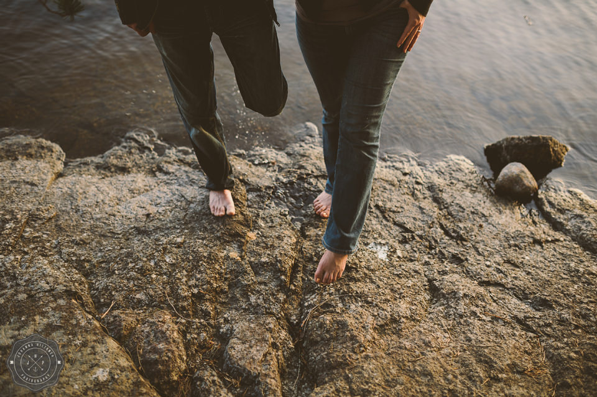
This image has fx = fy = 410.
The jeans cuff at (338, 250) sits 1.96 meters from the camera.
